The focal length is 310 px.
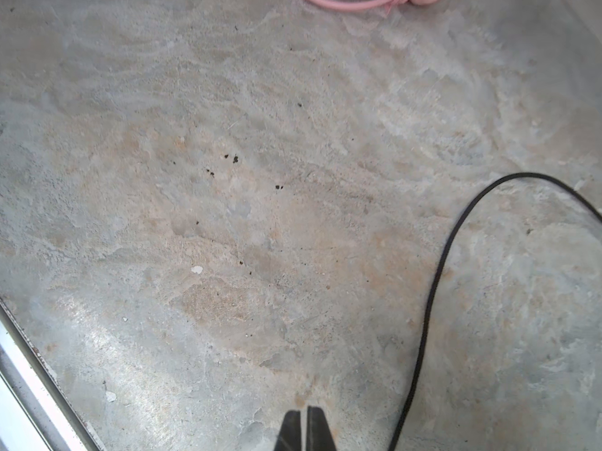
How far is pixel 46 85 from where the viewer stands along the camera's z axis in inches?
11.11

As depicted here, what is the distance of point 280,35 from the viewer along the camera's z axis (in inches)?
13.43

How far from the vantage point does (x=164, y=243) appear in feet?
0.869

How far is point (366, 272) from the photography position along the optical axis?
0.291m

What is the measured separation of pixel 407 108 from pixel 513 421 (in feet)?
1.039

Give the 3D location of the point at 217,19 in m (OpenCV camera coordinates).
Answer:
(-0.085, -0.194, 0.332)

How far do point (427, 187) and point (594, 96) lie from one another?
28.2 centimetres

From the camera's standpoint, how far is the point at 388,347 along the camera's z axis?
0.905 ft

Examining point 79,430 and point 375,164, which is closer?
point 79,430

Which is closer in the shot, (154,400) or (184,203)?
(154,400)

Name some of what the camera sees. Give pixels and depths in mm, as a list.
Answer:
- metal rail [4,387]: 216 mm

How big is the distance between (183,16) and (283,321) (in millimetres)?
297

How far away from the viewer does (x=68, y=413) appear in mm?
220

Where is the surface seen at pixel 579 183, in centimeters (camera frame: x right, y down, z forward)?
(33.0, -4.5, 36.8)

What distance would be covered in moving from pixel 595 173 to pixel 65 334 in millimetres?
575

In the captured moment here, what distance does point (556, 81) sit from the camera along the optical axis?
0.402 metres

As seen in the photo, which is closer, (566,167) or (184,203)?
(184,203)

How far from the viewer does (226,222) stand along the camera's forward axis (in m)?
0.279
